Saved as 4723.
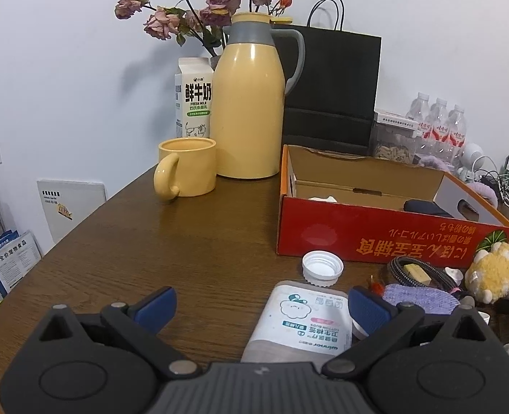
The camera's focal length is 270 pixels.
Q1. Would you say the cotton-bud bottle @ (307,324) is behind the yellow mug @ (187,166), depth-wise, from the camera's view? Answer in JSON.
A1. {"value": false}

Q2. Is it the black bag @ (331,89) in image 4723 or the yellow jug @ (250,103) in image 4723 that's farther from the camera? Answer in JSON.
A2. {"value": "black bag"}

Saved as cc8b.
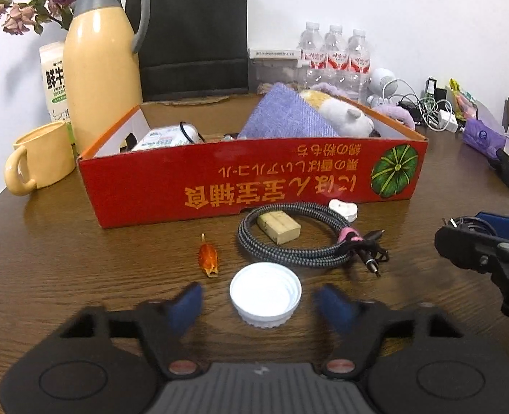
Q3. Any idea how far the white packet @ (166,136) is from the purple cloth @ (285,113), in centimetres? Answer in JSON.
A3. {"value_cm": 13.0}

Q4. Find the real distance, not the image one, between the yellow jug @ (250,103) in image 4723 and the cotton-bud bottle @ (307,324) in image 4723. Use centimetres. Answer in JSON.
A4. {"value_cm": 37.2}

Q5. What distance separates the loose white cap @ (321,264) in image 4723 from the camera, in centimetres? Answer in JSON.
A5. {"value_cm": 24.9}

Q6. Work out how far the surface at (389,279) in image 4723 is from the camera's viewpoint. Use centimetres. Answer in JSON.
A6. {"value_cm": 25.1}

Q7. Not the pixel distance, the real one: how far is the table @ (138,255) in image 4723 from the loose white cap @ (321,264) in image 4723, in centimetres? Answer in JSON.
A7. {"value_cm": 19.4}

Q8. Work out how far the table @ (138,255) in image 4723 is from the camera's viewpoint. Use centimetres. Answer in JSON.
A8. {"value_cm": 27.4}

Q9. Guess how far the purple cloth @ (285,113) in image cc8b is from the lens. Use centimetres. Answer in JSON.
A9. {"value_cm": 28.7}

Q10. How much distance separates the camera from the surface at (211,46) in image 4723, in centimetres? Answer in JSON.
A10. {"value_cm": 51.8}

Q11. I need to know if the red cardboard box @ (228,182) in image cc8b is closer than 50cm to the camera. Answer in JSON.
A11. {"value": true}

